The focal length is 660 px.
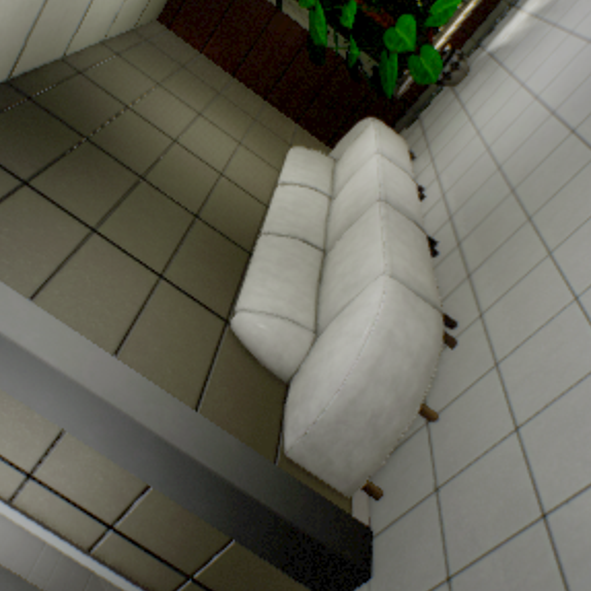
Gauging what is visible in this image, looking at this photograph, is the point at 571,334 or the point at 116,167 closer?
the point at 571,334

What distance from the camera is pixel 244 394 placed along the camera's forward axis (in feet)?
12.2

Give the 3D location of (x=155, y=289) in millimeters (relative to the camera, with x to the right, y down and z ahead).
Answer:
(-855, -42, 3867)

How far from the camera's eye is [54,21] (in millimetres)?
4617

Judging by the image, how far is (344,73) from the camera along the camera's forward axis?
816cm

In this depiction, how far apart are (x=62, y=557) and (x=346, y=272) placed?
3784 mm

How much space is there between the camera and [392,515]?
347 centimetres

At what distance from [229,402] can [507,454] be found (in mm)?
1384

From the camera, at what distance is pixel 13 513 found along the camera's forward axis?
131 inches

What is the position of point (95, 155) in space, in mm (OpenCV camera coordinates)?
(-1451, -1012, 4559)

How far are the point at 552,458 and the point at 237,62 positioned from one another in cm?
671

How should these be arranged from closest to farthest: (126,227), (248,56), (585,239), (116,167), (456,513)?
(456,513), (585,239), (126,227), (116,167), (248,56)

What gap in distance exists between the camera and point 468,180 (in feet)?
17.8

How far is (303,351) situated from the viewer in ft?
13.2

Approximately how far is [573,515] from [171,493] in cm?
171

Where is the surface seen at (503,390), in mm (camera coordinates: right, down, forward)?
(970, 447, 3338)

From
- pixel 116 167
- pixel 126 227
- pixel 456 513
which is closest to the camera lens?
pixel 456 513

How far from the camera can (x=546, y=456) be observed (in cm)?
283

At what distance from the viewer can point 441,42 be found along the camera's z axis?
785cm

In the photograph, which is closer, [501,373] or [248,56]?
[501,373]

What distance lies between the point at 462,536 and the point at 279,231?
9.37 ft

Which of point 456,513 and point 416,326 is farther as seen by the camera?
point 416,326

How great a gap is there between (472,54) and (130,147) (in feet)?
14.9
